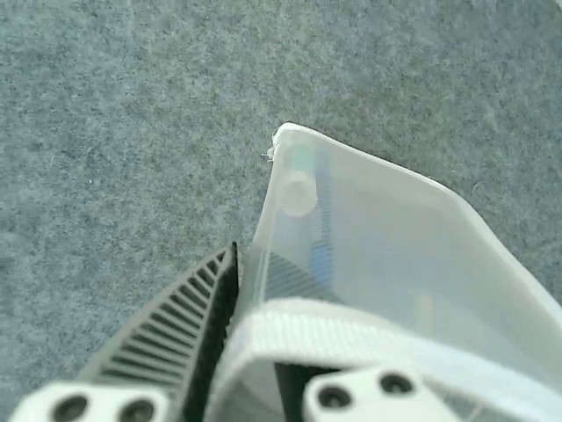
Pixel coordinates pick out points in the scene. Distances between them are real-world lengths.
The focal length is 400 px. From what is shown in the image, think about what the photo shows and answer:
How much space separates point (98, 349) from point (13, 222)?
87 mm

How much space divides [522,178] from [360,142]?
160 mm

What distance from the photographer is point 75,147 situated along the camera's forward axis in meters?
0.236

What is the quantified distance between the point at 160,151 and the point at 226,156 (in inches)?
1.66

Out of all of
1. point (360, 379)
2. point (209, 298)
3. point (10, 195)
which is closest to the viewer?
point (360, 379)

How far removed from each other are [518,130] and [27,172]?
14.81 inches

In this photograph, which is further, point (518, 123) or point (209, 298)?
point (518, 123)

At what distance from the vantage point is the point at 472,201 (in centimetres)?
32.8

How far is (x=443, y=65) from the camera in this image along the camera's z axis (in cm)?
32.6

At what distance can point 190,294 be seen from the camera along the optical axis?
0.111 metres

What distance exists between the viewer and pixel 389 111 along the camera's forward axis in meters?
0.306

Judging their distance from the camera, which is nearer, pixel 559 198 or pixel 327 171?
pixel 327 171

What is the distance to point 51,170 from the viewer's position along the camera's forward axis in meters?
0.231

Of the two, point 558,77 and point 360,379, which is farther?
point 558,77

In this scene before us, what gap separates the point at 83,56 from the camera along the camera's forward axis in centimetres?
24.1

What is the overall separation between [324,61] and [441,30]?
4.46 inches

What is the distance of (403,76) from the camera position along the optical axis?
312 mm

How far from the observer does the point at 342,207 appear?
244mm

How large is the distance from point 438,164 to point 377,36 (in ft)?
0.365

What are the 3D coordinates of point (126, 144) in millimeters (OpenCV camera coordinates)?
(-95, -42, 244)

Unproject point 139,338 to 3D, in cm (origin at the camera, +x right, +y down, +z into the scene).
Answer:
(-3.3, 2.9, 9.4)

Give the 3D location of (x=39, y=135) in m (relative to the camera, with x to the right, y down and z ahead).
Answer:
(-0.140, -0.045, 0.231)

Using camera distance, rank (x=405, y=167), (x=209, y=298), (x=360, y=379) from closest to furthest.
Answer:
1. (x=360, y=379)
2. (x=209, y=298)
3. (x=405, y=167)
